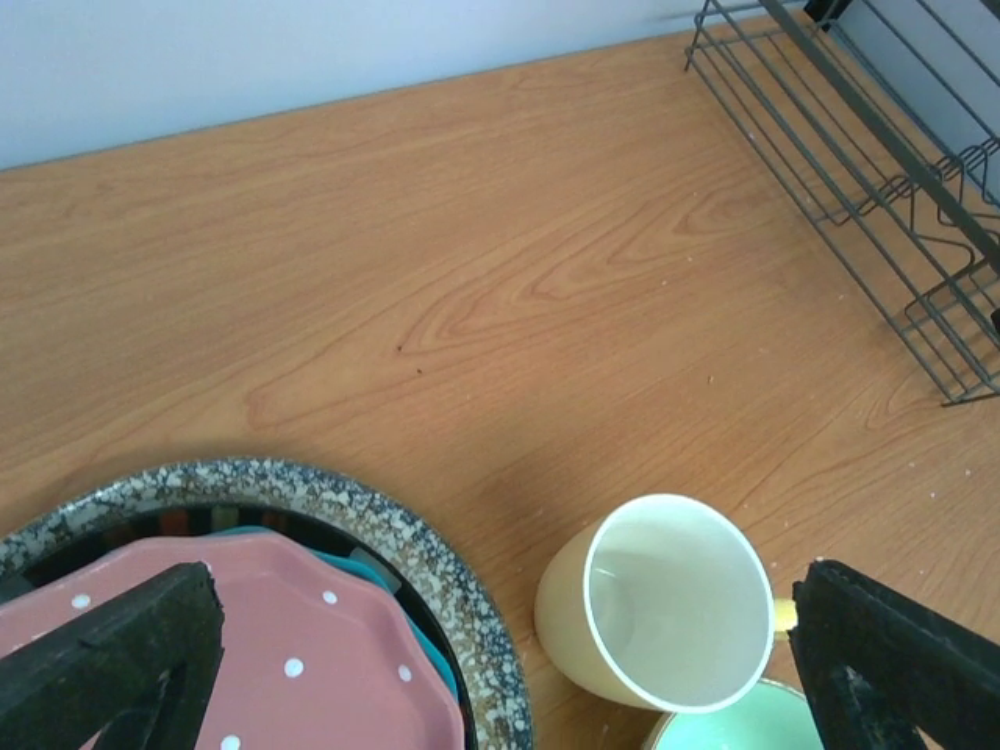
how far till the fingertips are even with the wide grey speckled plate @ [269, 483]
Tell me briefly.
Around 174 millimeters forward.
How far in front of the end effector tip, along its axis, is the pink white-dotted plate @ [324, 667]? Tell me briefly.
Something like 97 millimeters.
Operator check: the pink white-dotted plate @ [324, 667] left or right of TCP? Tell me briefly.
Left.
How much further along its pointing direction must the tool tip go to reach the level of the small mint-green bowl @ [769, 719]? Tell me briefly.
Estimated 116 millimeters.
Left or right of the claw is the wide grey speckled plate @ [269, 483]? Tell me briefly.
The wide grey speckled plate @ [269, 483]? left.
what in-plane offset gets the end effector aligned with the small mint-green bowl in the wrist cam view
Tell me briefly.
You'd go 123 millimeters right and 188 millimeters down.
